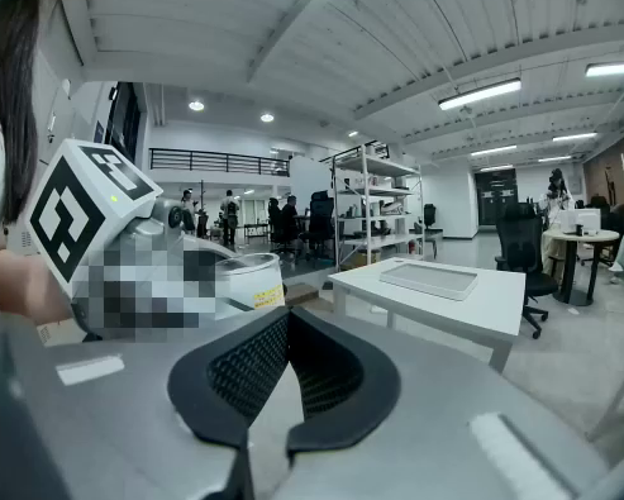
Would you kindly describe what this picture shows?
A wide-angle view from a gripper with black textured fingers shows a bright open workspace with a white table holding a shallow tray, metal shelves, office chairs, a cube with black-and-white markers, and several people in the background.

How far off is the spot seen at (430, 276) from point (403, 62) (meters)? A rough figure will do.
About 2.1 m, straight-line.

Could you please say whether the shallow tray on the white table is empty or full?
The shallow tray looks empty.

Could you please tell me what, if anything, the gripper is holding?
The gripper does not appear to be holding anything.

Estimate depth: point (305, 267). Use meters. A rough figure will do.
Close to 2.6 m.

Say how far point (442, 289) is from point (218, 86). Use meters. A rough figure will do.
It's about 2.3 m.

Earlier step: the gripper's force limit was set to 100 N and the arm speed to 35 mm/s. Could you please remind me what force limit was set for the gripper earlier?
100 N

Camera distance of the spot seen at (430, 276) (meters)? A rough figure will do.
Maybe 0.7 m.

